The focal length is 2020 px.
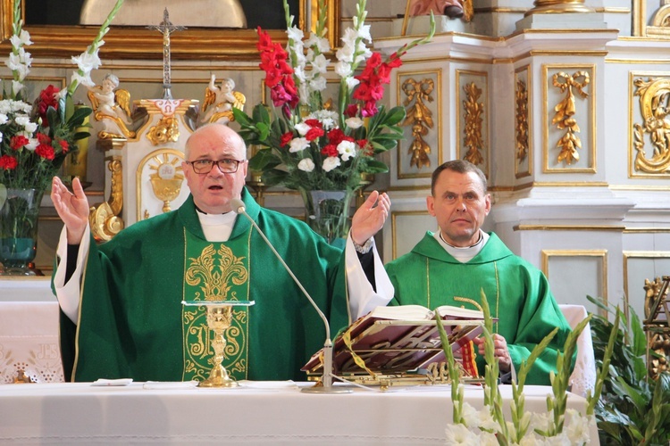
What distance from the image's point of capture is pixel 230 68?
12517mm

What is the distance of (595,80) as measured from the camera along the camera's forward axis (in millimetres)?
11687

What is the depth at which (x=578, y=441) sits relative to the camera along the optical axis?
337 cm

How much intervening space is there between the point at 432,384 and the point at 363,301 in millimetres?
1563

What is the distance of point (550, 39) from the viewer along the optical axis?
11.6 meters

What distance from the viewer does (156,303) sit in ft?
26.8

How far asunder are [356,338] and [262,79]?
6705 mm

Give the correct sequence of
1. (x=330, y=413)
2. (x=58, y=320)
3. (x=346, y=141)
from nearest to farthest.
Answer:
(x=330, y=413)
(x=58, y=320)
(x=346, y=141)

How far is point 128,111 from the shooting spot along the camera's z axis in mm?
11591

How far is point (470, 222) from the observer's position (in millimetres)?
8683

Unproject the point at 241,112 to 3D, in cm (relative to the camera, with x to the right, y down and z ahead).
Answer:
(-52, -61, 1116)

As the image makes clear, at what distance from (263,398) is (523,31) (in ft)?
21.1

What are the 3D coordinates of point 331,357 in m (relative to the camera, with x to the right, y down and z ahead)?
(-0.01, 0.40, 6.00)

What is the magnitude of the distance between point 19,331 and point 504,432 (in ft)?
20.6

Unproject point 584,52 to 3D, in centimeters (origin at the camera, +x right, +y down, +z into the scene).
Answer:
(144, -99, 1167)

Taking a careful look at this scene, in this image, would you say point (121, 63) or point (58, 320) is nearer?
point (58, 320)

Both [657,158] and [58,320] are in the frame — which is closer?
[58,320]

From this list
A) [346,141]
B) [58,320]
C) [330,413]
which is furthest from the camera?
[346,141]

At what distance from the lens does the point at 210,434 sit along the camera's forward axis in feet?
18.2

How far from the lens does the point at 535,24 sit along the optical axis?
38.6 feet

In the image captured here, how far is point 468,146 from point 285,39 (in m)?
1.36

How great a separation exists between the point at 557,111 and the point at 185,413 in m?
6.48

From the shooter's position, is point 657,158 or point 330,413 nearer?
point 330,413
